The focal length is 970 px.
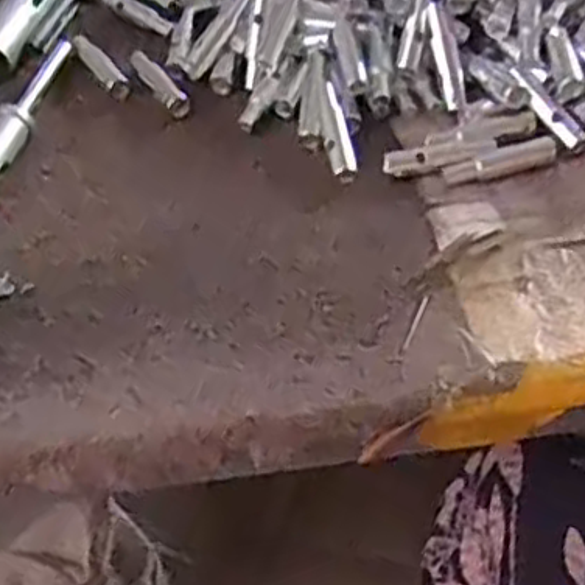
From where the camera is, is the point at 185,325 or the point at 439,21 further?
the point at 439,21

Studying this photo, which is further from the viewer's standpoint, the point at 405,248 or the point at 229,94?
the point at 229,94

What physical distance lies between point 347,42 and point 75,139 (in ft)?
0.457

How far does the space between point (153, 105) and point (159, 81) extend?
0.051 feet

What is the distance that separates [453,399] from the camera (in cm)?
35.6

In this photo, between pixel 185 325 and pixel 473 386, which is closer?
pixel 473 386

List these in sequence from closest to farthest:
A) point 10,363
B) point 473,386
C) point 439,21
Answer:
1. point 473,386
2. point 10,363
3. point 439,21

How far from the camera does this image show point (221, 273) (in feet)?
1.337

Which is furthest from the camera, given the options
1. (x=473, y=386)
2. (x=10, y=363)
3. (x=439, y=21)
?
(x=439, y=21)

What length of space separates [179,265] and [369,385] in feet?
0.342

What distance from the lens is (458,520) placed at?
0.483 m

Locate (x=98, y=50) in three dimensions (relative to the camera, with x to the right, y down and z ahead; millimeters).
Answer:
(-99, -125, 508)

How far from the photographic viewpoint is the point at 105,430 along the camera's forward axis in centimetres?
36.5

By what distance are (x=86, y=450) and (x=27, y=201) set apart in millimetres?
143

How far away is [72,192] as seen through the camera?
0.454m

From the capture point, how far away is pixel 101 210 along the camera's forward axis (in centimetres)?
44.4

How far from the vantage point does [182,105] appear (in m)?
0.478

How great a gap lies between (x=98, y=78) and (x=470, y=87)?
0.613 feet

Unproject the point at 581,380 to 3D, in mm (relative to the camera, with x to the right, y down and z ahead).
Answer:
(108, 33, 354)

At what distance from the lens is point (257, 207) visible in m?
0.432

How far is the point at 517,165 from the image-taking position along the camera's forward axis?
1.391 ft

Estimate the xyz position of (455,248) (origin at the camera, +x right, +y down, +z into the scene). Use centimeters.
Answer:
(6.7, -1.8, 39.3)

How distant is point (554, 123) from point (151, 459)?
0.750 feet
